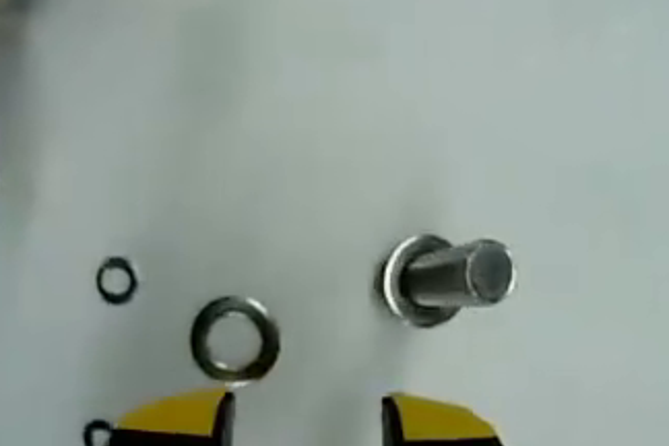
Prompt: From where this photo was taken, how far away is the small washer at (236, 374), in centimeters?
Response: 16.2cm

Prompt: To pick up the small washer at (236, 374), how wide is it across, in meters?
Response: 0.035m

